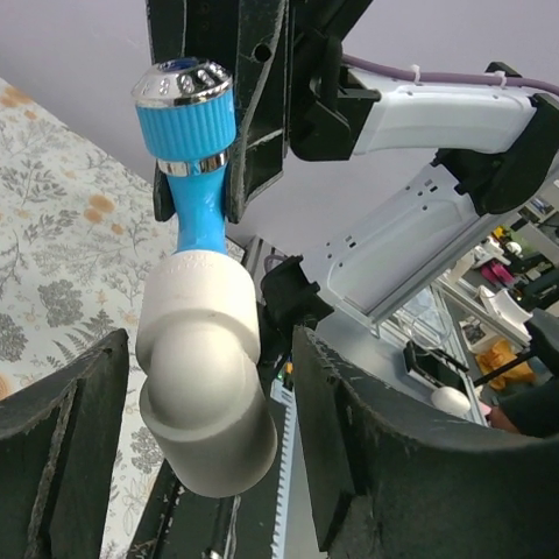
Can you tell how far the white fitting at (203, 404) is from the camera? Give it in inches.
About 4.5 inches.
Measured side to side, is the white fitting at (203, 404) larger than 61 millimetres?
No.
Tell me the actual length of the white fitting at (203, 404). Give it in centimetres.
About 7.3 centimetres.
